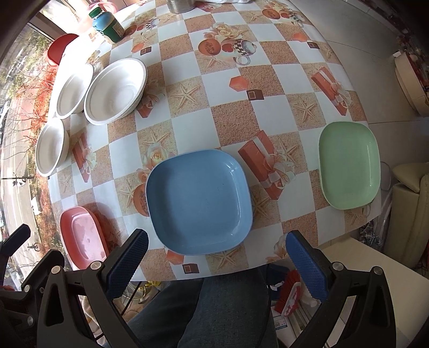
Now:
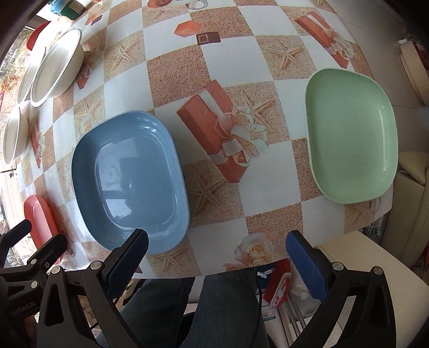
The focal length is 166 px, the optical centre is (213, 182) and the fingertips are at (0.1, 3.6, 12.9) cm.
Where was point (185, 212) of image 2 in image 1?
[248, 219]
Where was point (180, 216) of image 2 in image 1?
[242, 224]
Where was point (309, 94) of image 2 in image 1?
[321, 141]
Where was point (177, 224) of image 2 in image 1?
[238, 230]
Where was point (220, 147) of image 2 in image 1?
[266, 177]
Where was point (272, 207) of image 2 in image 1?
[297, 215]
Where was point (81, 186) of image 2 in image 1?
[154, 203]
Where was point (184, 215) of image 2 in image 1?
[247, 221]
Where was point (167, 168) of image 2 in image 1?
[234, 191]
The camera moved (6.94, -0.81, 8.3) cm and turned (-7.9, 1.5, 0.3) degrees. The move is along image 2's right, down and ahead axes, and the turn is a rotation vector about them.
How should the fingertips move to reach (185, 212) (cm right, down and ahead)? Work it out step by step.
Match in image 1: (248, 219)
Lens distortion: small
Corrected for the turn = (248, 219) rotated by (7.9, -1.5, -0.3) degrees = (243, 195)
Shift in x = 243 - 185 = 58 px
Pixels from centre = 243 - 213 = 30 px
Depth = (focal length * move right - pixels from centre * move ahead) / shift = (166 * 6.94 - 30 * 8.3) / 58 = (1152.04 - 249) / 58 = 903.04 / 58 = 15.6 cm
Right of the camera = (x - centre x) * depth / focal length = (185 - 213) * 15.6 / 166 = -2.6 cm
Down from the camera = (y - centre y) * depth / focal length = (212 - 182) * 15.6 / 166 = 2.8 cm
From the fingertips = (right, down, depth) - fingertips = (-2.6, 2.8, 15.6) - (0.1, 3.6, 12.9) = (-2.7, -0.8, 2.7) cm
Is that point where the fingertips would close? no
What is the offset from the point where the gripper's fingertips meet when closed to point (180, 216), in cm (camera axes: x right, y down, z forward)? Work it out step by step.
Match in image 1: (242, 224)
Lens distortion: small
Corrected for the turn = (242, 224) rotated by (7.9, -1.5, -0.3) degrees = (237, 200)
Shift in x = 237 - 180 = 57 px
Pixels from centre = 237 - 213 = 24 px
Depth = (focal length * move right - pixels from centre * move ahead) / shift = (166 * 6.94 - 24 * 8.3) / 57 = (1152.04 - 199.2) / 57 = 952.84 / 57 = 16.7 cm
Right of the camera = (x - centre x) * depth / focal length = (180 - 213) * 16.7 / 166 = -3.3 cm
Down from the camera = (y - centre y) * depth / focal length = (216 - 182) * 16.7 / 166 = 3.4 cm
From the fingertips = (right, down, depth) - fingertips = (-3.3, 3.4, 16.7) - (0.1, 3.6, 12.9) = (-3.4, -0.2, 3.8) cm
Is that point where the fingertips would close? no
